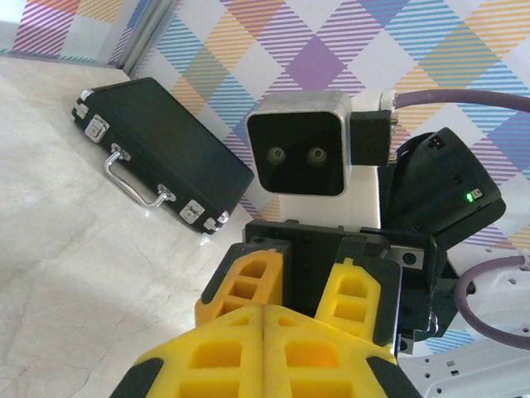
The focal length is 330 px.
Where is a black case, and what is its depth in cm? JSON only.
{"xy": [158, 146], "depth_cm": 52.2}
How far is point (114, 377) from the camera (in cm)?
33.0
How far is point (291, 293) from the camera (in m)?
0.161
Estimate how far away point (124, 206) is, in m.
0.485
